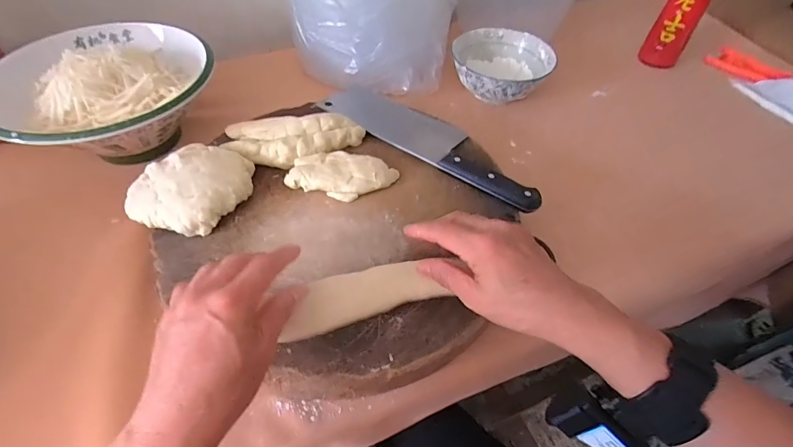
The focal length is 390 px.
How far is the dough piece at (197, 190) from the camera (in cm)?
38.1
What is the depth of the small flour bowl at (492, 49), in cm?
59.2
